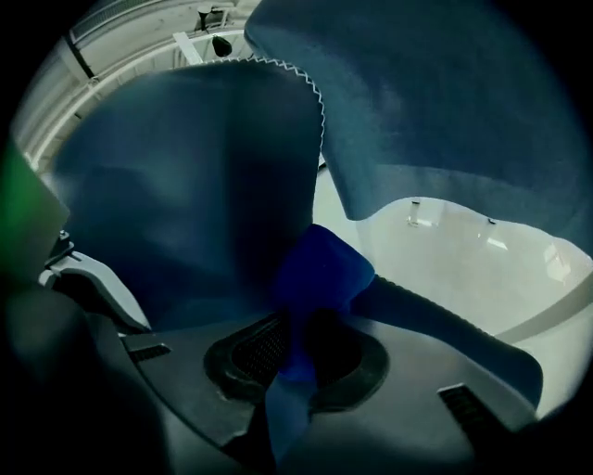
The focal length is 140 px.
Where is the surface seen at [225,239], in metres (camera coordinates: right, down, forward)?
(-0.070, 0.002, 0.126)

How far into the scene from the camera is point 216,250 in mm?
124

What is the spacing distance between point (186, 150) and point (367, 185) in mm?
207

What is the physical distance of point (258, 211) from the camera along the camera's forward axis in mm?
134

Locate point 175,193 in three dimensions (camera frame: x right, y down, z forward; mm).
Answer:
(-103, -37, 92)

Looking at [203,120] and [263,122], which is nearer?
[203,120]

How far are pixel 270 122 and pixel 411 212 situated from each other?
0.936 m

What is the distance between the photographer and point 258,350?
62 mm

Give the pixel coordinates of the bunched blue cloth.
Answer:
(319,270)

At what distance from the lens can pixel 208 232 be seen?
0.381 feet

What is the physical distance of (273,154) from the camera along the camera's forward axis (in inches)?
4.70

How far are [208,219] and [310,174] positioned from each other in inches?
4.49

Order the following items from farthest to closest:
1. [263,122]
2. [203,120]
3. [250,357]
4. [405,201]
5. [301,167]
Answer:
[405,201] > [301,167] > [263,122] > [203,120] > [250,357]

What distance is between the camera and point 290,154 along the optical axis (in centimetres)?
12.6

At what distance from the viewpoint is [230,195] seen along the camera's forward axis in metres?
0.115

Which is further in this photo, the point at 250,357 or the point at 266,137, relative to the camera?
the point at 266,137

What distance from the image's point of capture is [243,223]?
0.130 metres
